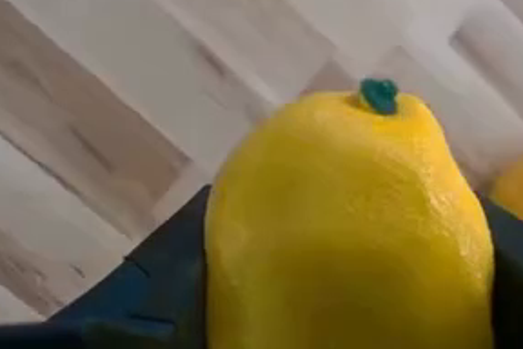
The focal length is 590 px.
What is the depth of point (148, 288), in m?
0.07
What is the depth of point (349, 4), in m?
0.30
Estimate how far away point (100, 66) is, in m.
0.26
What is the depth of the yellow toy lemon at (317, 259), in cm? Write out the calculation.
True size: about 3.8 cm
Opposite edges: (207, 259), (493, 259)
Size in the image = 493 - 207 = 286 px
Depth = focal length * true size / size in the image = 590 * 3.8 / 286 = 7.8 cm
